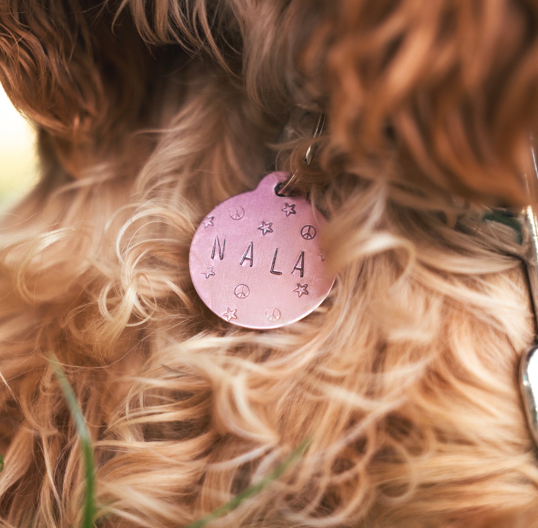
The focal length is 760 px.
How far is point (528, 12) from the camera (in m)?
0.122
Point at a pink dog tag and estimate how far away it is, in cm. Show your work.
Location: (261, 258)
Endpoints: (258, 328), (267, 174)
Apparent size = √((267 − 258)² + (328 − 174)²) = 154 px
Physical size ≈ 3.4 cm
Depth = focal length × physical size / apparent size = 760 × 3.4 / 154 = 16.8 cm
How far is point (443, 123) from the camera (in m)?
0.128
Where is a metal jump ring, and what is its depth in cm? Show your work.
Location: (307, 158)
Endpoints: (281, 195), (324, 114)
Apparent size = √((324 − 281)² + (195 − 114)²) = 92 px
Physical size ≈ 2.0 cm
Depth = focal length × physical size / apparent size = 760 × 2.0 / 92 = 16.5 cm
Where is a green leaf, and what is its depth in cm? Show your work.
Location: (84, 443)
Endpoints: (53, 357), (92, 525)
Apparent size = √((92 − 53)² + (525 − 357)²) = 172 px
Physical size ≈ 3.1 cm
Depth = focal length × physical size / apparent size = 760 × 3.1 / 172 = 13.7 cm
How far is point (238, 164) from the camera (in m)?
0.184
